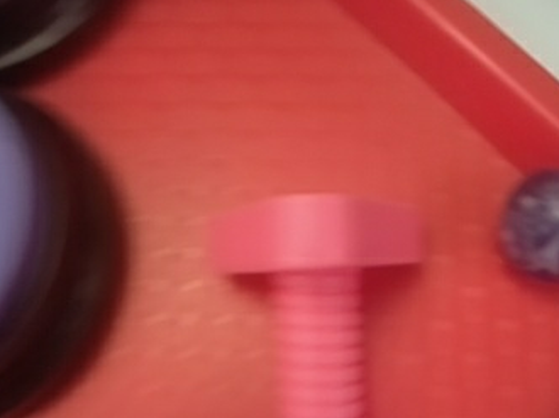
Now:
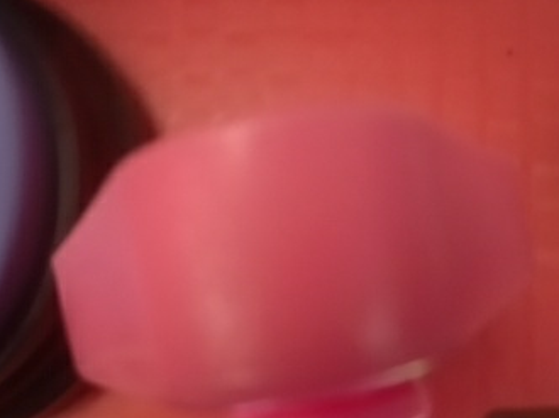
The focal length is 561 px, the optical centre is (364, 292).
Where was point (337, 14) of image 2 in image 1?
[258, 118]
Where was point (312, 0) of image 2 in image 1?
[241, 108]
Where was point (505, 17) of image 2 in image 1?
[379, 120]
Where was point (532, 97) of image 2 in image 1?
[398, 175]
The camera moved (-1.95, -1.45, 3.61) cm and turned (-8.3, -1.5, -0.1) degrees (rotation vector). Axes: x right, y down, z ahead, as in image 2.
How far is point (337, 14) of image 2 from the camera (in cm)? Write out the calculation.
In image 1: (258, 118)
Lens distortion: small
Corrected for the turn = (258, 118) rotated by (8.3, 1.5, 0.1) degrees = (268, 25)
Shift in x = 268 - 337 = -69 px
Pixels from centre = 268 - 364 = -96 px
Depth = (focal length * move right - pixels from centre * move ahead) / shift = (561 * (-1.95) - (-96) * 3.61) / (-69) = (-1093.95 - (-346.56)) / (-69) = -747.39 / (-69) = 10.8 cm
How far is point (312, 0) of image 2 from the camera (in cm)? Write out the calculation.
In image 1: (241, 108)
Lens distortion: too large to triangulate
Estimated depth ~ 10.6 cm
